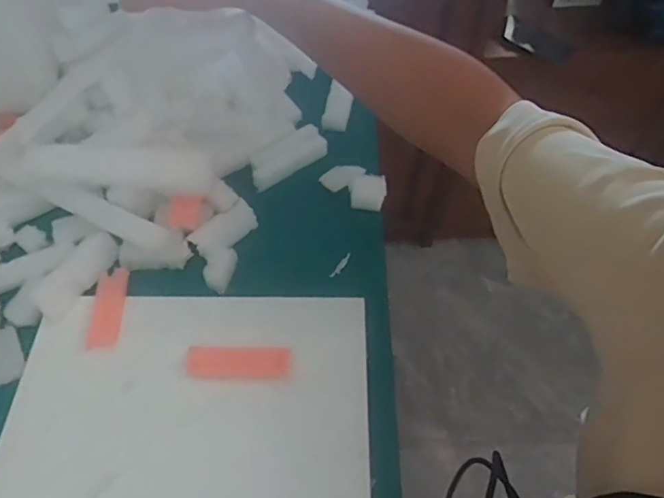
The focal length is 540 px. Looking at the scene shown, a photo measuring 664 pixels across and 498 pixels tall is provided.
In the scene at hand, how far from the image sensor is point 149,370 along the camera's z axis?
0.465m

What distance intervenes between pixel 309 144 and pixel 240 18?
6.78 inches

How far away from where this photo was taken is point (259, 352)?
1.530ft

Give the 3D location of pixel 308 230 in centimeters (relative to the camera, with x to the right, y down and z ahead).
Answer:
(-2.5, -1.9, 56.7)

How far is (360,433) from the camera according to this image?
1.441 feet

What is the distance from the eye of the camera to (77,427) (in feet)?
1.412

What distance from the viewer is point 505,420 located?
118.9 centimetres

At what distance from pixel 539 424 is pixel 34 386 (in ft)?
3.439

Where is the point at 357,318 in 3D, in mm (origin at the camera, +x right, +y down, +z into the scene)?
(24, 64, 501)

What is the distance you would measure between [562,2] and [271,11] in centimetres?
94.1

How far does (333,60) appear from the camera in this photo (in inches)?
17.09

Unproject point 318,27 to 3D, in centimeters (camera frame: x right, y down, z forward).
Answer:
(-1.1, -17.2, 42.0)

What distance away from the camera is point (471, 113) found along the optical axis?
0.391 meters

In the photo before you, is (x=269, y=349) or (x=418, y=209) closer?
(x=269, y=349)

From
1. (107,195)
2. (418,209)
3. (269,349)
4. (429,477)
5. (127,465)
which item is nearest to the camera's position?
(127,465)

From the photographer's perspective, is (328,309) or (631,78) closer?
(328,309)

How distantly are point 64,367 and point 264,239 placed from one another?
0.221 metres

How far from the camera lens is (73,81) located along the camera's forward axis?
0.589 m

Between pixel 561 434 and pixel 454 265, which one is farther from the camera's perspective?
pixel 454 265

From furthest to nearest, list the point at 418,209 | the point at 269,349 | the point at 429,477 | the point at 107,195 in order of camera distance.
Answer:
the point at 418,209 → the point at 429,477 → the point at 107,195 → the point at 269,349

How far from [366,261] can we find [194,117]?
0.241 m

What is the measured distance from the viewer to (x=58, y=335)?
48.0cm

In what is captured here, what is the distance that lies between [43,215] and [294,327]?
0.302 meters
